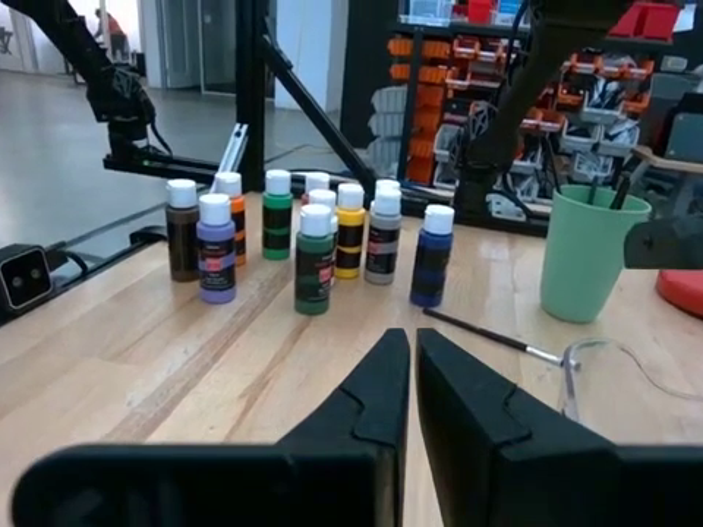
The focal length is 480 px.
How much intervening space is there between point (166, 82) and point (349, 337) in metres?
5.793

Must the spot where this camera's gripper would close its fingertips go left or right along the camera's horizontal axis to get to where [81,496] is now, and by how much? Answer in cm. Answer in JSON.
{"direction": "left", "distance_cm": 3.4}

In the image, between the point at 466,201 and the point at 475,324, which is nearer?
the point at 475,324

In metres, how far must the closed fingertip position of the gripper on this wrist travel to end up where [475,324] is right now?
0.361

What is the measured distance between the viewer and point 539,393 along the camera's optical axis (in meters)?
0.364

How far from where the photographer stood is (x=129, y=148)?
82.7 cm

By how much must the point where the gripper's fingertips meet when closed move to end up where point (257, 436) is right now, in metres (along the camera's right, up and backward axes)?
(-0.073, -0.092, -0.195)

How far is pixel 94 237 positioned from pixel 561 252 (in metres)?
2.672

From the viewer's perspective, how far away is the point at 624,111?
1936 millimetres

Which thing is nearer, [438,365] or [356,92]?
[438,365]

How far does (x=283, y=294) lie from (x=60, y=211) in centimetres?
289.0

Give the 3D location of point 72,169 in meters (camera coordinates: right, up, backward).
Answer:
(-2.073, 0.701, -3.550)

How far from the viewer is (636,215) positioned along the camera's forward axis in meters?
0.409

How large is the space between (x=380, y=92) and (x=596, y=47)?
1128 mm

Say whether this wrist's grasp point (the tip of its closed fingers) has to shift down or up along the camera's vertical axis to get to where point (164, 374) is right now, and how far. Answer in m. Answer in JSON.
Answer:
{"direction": "down", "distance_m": 0.063}

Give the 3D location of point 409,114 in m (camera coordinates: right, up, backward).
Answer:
(0.315, 0.806, -2.573)

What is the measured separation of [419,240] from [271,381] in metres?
0.192

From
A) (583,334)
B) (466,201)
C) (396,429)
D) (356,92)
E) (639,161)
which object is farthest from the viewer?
(356,92)

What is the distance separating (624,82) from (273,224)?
1.972 m

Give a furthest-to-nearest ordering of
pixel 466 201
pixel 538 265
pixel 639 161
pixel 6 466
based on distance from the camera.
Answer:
1. pixel 639 161
2. pixel 466 201
3. pixel 538 265
4. pixel 6 466

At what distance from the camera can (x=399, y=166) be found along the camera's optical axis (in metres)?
2.700

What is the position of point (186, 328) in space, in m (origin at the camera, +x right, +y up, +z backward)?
(-0.142, -0.056, -0.410)

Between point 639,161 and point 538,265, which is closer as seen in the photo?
point 538,265

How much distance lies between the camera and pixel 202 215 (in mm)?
422

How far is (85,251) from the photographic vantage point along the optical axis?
7.890 ft

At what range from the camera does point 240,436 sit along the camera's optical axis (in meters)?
0.302

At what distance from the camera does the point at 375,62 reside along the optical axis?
3.929 metres
